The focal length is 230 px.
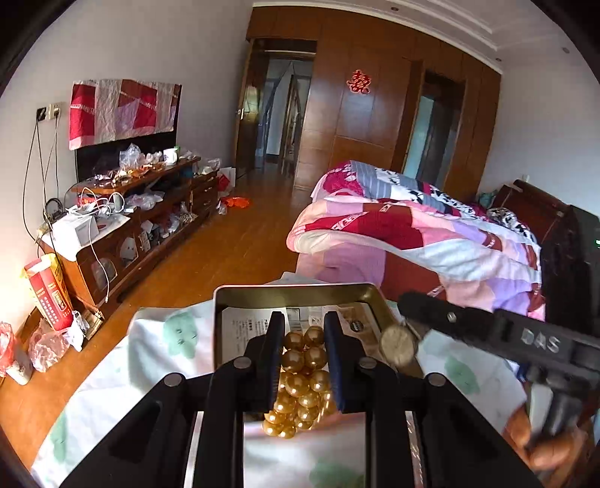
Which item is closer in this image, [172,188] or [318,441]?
[318,441]

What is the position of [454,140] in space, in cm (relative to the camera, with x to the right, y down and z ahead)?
(194.7, -151.0, 218.4)

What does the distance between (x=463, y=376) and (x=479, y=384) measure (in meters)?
0.032

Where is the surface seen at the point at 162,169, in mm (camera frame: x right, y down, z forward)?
(-783, -504, 1053)

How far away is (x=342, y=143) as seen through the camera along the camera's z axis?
266.3cm

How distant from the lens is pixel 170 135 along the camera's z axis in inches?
52.70

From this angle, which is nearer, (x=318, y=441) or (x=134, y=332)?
(x=318, y=441)

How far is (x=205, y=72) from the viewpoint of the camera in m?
1.532

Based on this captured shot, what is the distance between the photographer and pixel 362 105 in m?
2.354

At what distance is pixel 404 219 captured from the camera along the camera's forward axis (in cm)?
74.6

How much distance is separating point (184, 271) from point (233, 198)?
1219mm

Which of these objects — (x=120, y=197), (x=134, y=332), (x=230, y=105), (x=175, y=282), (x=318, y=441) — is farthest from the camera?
(x=230, y=105)

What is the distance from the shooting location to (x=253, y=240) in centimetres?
168.5

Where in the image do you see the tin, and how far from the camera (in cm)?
[224,296], 25.1 cm

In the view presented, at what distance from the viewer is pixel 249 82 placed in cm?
238.4

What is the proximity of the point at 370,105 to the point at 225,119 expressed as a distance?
70.84 inches

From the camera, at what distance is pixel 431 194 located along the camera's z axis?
1.492 metres

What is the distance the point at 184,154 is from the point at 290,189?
178.4cm
